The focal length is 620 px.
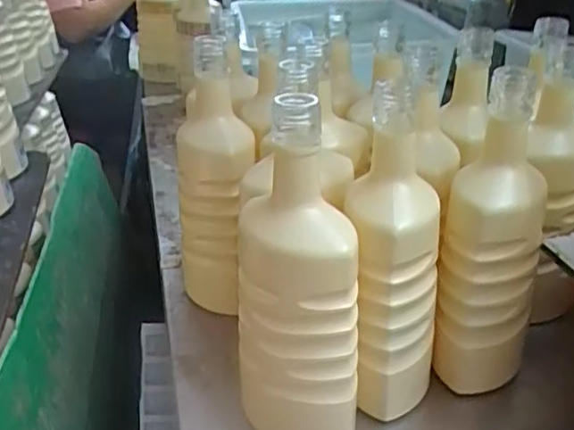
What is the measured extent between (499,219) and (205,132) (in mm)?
243

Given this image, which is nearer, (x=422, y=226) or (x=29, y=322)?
(x=422, y=226)

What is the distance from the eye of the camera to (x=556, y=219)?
517 millimetres

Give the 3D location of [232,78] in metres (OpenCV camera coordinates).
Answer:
(-0.048, -0.121, 0.555)

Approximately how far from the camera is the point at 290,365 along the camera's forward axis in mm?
422

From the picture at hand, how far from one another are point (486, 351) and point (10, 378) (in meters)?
0.397

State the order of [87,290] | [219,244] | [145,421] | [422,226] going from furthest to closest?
[87,290], [145,421], [219,244], [422,226]

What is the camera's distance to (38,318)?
61.4 centimetres

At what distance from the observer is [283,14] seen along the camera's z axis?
732 mm

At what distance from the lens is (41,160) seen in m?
0.802

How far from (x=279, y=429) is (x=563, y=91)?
350mm

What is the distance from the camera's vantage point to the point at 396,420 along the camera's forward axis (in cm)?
48.3

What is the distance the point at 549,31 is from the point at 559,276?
0.766 ft

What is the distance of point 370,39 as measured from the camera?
2.415ft

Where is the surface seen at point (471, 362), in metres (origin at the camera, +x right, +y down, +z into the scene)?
(0.145, 0.116, 0.482)

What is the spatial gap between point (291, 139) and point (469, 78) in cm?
24.2

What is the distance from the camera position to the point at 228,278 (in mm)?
582

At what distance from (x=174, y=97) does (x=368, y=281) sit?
0.611 metres

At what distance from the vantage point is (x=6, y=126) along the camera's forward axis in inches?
29.51

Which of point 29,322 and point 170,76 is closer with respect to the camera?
point 29,322

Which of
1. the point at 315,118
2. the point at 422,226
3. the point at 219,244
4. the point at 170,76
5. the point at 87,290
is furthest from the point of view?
the point at 170,76

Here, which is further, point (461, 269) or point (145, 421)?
point (145, 421)

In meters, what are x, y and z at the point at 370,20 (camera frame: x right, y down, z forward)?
(0.095, -0.221, 0.706)
